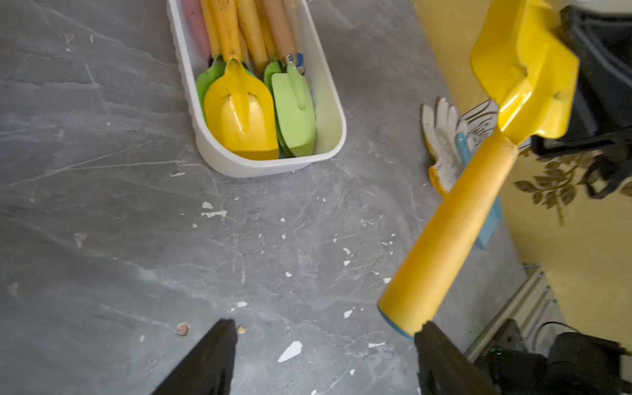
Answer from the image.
<question>What's the camera's distance to the white box at x=250, y=167? Use cm. Roughly is fine.</question>
<answer>24</answer>
<question>Let me know the depth of the surface at x=75, y=144. Use cm. Roughly is fine.</question>
<answer>23</answer>
<question>What's the camera's distance to the surface at x=418, y=256? Use cm. Roughly is fine.</question>
<answer>13</answer>
<question>Looking from the camera, how much further away is the surface at x=106, y=234 than the surface at x=555, y=52? Use cm. Roughly is fine.</question>
<answer>8</answer>
<question>In this picture, how far from the camera is the surface at x=538, y=320? Use cm. Roughly is fine.</question>
<answer>54</answer>
